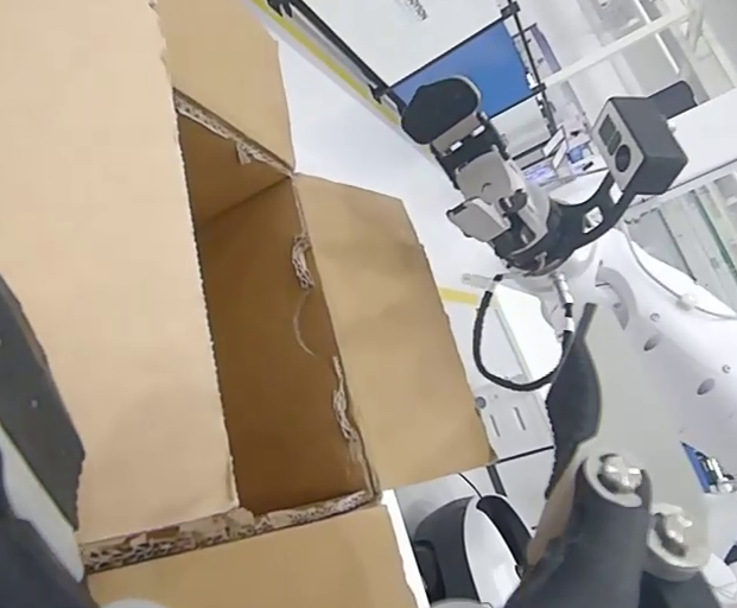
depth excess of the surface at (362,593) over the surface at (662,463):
17.9 centimeters
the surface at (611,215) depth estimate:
42.2 centimeters
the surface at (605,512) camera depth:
8.1 centimeters
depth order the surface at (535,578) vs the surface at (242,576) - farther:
the surface at (242,576)
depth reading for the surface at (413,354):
42.5 centimeters
